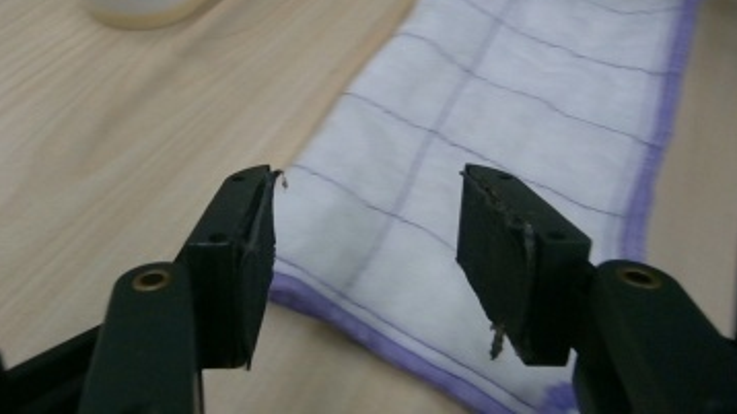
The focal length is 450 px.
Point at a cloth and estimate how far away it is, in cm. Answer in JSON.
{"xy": [519, 81], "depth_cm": 22.2}
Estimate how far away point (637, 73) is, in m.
0.233
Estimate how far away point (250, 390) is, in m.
0.140
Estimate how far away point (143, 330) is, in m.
0.057
